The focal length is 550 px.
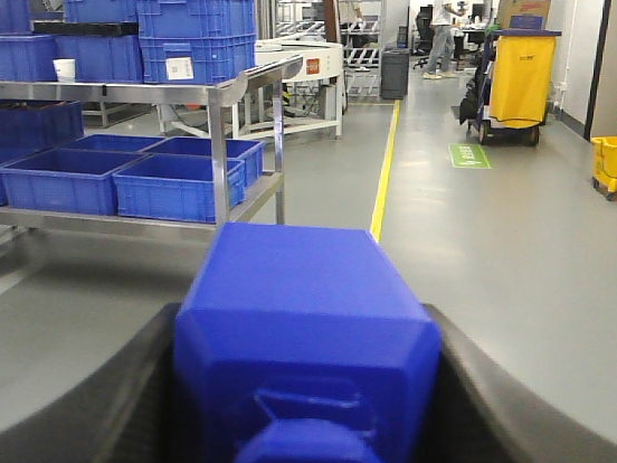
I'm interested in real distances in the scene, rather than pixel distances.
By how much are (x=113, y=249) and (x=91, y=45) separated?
1.07 meters

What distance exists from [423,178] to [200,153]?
5.955ft

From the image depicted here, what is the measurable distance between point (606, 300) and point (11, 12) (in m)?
2.71

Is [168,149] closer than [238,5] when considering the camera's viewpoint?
No

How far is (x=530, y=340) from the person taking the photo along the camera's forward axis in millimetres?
1991

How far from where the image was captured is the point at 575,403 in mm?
1687

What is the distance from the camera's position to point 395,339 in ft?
0.30

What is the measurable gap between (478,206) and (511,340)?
4.633ft

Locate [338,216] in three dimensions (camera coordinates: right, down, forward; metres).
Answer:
(0.168, -0.085, 3.115)

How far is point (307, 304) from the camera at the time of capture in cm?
9.7

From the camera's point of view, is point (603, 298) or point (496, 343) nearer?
point (496, 343)

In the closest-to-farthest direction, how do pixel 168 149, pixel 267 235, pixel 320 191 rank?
pixel 267 235, pixel 168 149, pixel 320 191

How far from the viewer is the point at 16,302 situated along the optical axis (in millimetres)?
2230

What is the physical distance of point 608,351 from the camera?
192.4 centimetres

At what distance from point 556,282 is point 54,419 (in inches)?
100.80

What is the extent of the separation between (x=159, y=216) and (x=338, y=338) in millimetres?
2007

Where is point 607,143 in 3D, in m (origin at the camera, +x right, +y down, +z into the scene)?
(1.802, -0.532, 3.361)

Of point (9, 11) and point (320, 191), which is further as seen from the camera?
point (320, 191)

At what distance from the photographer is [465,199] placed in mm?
3371

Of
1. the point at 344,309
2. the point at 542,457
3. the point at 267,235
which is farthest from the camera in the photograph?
the point at 267,235

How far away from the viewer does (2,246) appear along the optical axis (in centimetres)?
271.0

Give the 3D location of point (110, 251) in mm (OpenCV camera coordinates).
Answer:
(-954, 94, 2671)

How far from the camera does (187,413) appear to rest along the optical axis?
9.2cm
